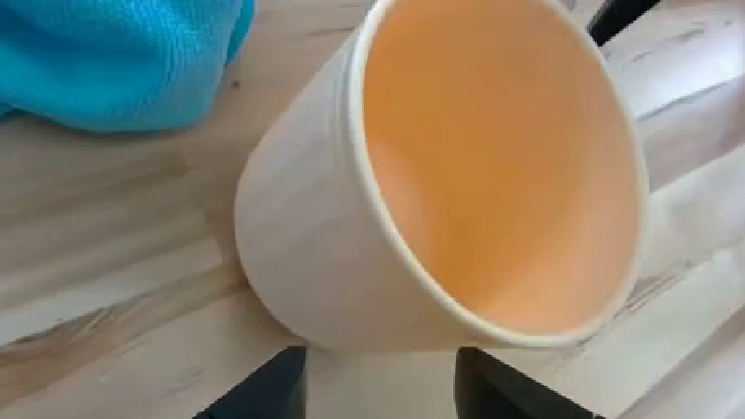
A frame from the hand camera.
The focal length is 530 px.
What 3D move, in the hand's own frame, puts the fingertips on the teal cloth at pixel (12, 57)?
left by 3.7 in, then up by 2.5 in, then forward by 1.8 in
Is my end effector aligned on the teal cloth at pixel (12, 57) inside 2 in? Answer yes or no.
no
